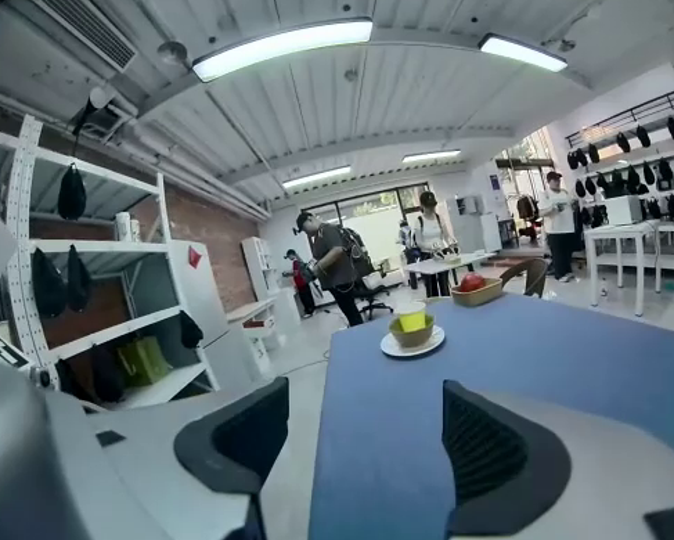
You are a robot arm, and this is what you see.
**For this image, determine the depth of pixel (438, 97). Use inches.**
About 87.8 inches from the camera.

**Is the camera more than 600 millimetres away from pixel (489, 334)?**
No

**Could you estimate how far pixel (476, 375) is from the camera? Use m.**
I'd say 0.273 metres.

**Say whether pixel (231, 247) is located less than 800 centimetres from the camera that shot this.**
Yes

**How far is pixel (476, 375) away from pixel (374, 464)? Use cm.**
It's about 21.2 centimetres.

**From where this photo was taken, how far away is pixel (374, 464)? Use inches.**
The depth is 7.4 inches.

